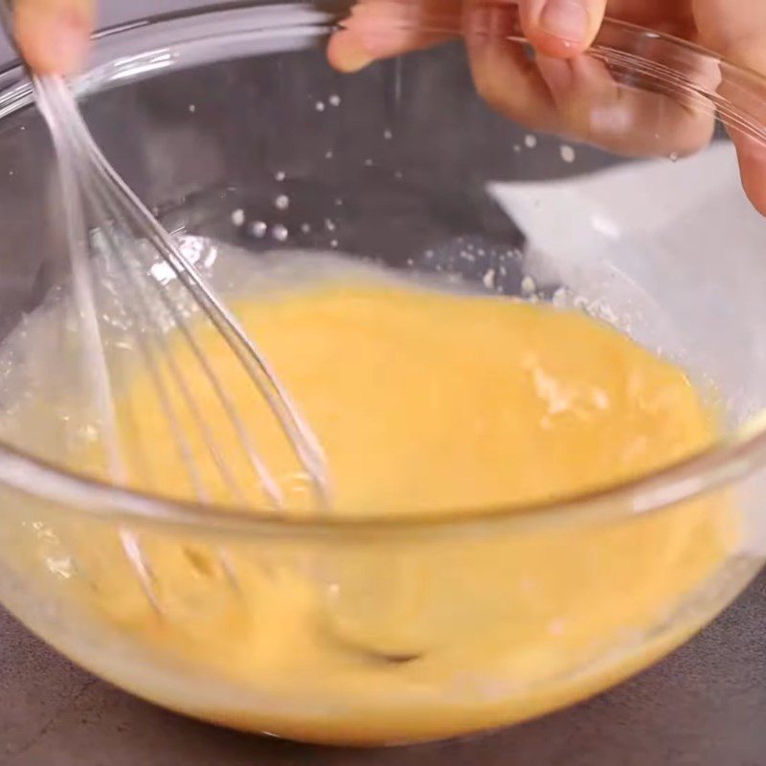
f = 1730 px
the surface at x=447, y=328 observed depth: 45 cm.
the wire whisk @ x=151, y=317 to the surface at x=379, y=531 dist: 16 cm.
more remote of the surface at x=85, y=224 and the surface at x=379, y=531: The surface at x=85, y=224.
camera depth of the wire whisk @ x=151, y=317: 44 cm.
